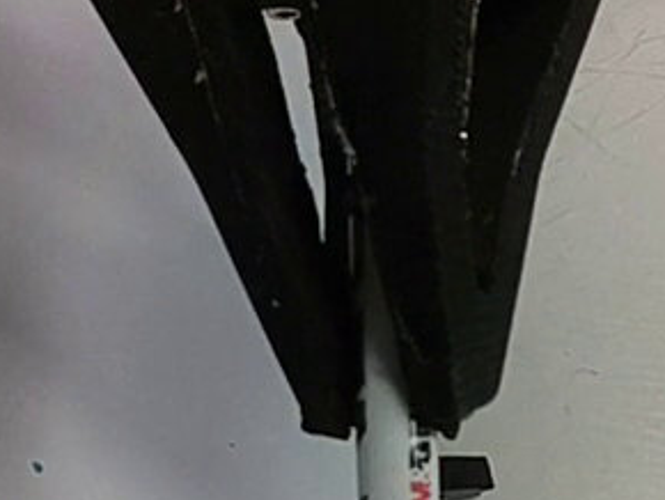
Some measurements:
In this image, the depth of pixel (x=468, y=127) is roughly 95 millimeters.
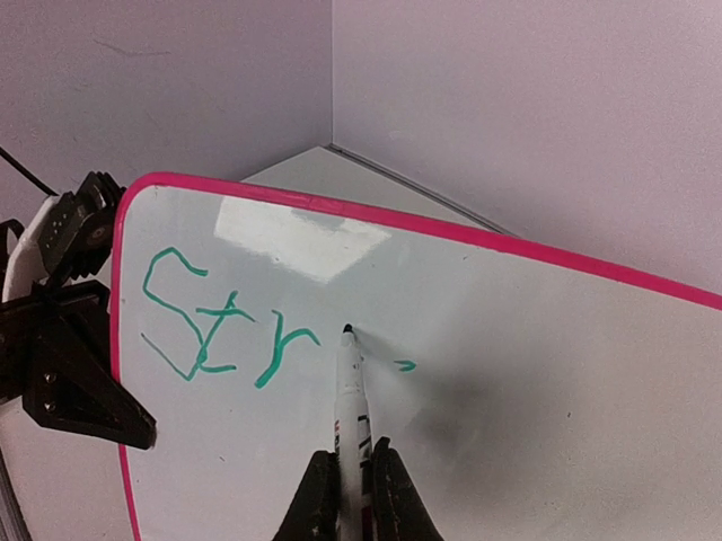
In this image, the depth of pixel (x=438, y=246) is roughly 126 millimeters.
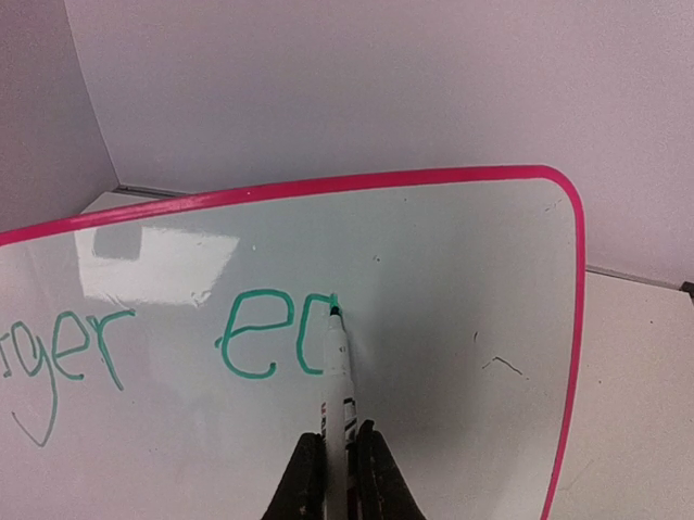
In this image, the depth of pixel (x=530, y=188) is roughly 138 millimeters.
